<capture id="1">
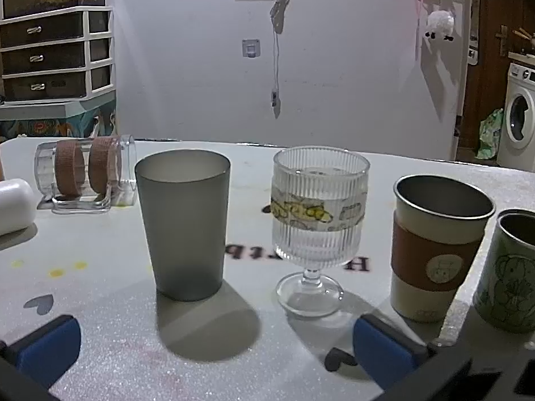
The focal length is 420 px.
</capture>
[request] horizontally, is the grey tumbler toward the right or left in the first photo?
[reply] left
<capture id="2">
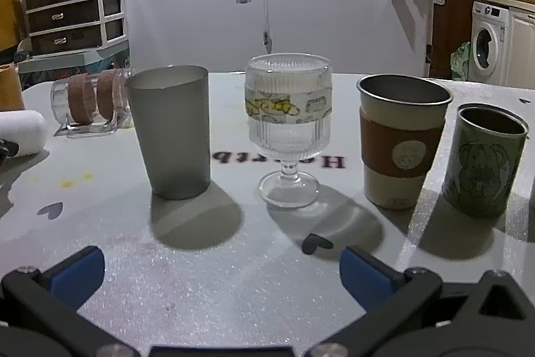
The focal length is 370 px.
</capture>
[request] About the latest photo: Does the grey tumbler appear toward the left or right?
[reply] left
